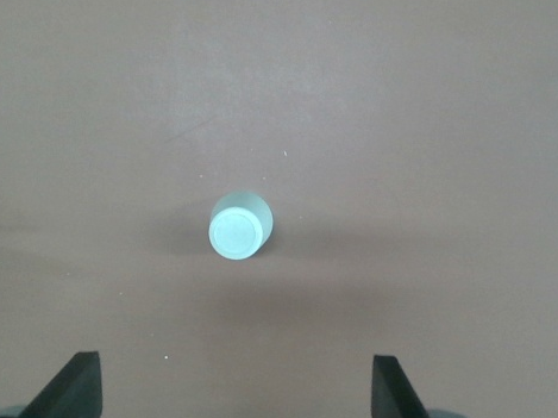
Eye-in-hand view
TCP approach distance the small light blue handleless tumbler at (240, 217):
0.322 m
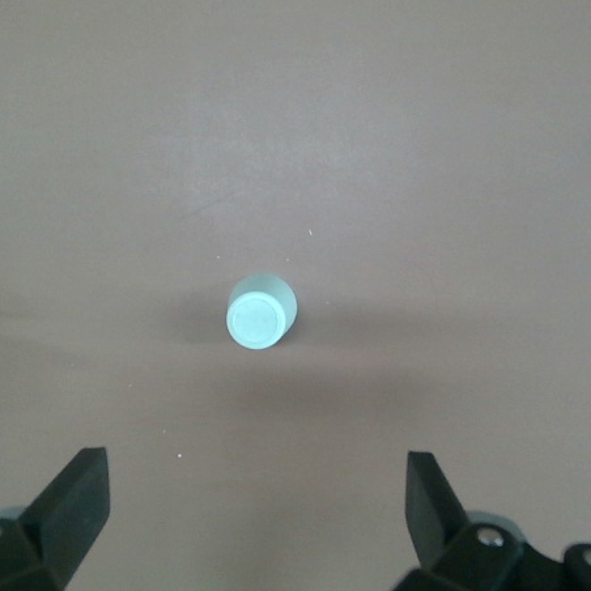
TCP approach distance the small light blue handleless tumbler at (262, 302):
0.321 m
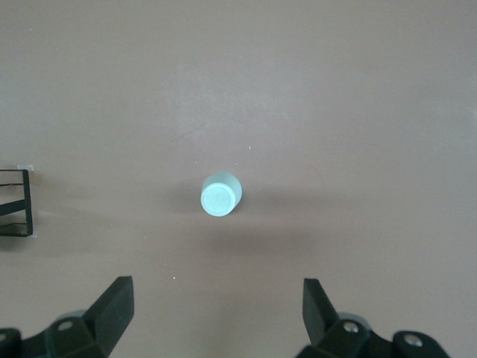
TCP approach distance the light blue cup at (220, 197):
0.310 m
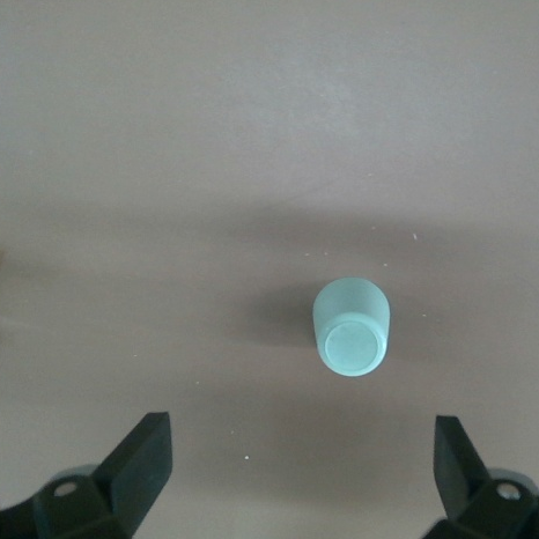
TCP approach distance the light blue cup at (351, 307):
0.217 m
